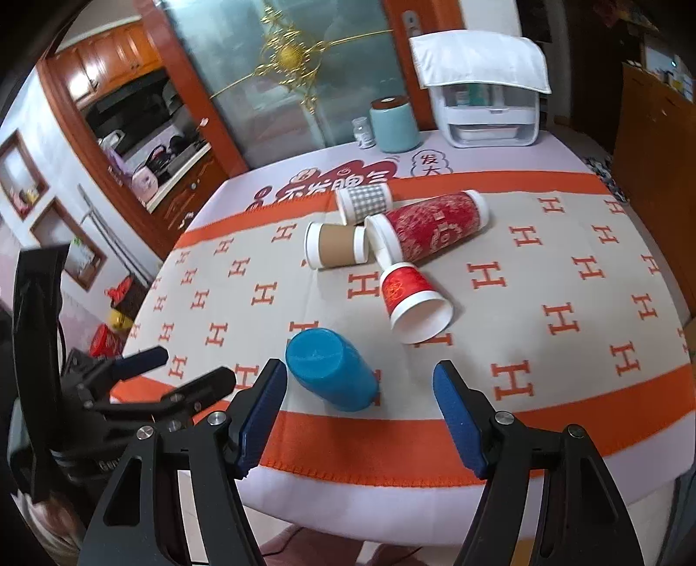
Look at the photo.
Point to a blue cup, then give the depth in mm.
(331,370), 225 mm
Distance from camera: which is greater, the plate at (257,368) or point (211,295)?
no plate visible
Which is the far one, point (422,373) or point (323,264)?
point (323,264)
